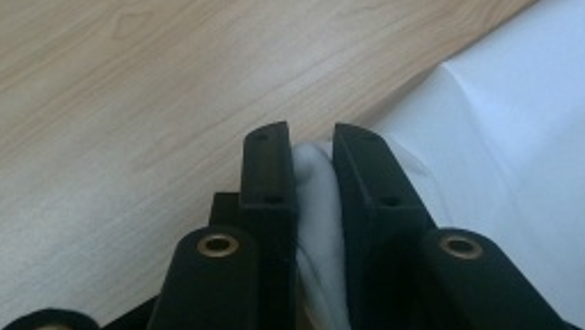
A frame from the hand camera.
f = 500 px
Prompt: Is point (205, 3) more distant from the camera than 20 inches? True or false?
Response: false

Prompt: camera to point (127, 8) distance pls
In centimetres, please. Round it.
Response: 22 centimetres, roughly.

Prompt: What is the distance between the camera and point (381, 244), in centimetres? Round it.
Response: Somewhere near 8 centimetres.

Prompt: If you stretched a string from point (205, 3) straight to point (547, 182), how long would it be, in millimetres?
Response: Looks like 173 millimetres.

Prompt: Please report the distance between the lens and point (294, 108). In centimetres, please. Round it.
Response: The camera is 21 centimetres from point (294, 108).

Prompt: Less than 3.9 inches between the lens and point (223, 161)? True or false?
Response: false

